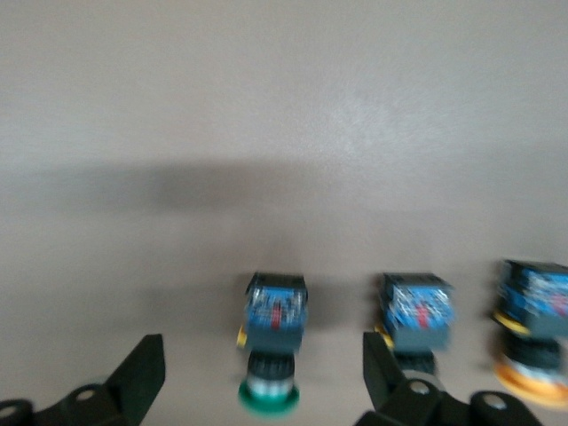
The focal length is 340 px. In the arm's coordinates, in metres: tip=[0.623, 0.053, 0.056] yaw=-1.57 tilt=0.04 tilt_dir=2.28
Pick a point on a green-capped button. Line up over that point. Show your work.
Green-capped button: at (273, 341)
Going straight down, the gripper lands at: (267, 317)
Gap right in the picture ≈ 0.004 m
Gap up in the picture ≈ -0.014 m
Picture right, in the arm's axes = (cos(yaw), sin(yaw)) = (cos(-1.57), sin(-1.57)) = (0.001, -1.000)
Picture up, in the arm's axes = (-sin(yaw), cos(yaw)) = (1.000, 0.001)
Move = gap right × picture right + gap up × picture up = 0.004 × (0.001, -1.000) + (-0.014) × (1.000, 0.001) = (-0.014, -0.004) m
Goal = tip + move = (0.623, 0.053) + (-0.014, -0.004) = (0.609, 0.049) m
Length of the move = √((-0.014)² + (-0.004)²) = 0.015 m
Lined up before the move (within 0.02 m)? 0.015 < 0.02, so yes
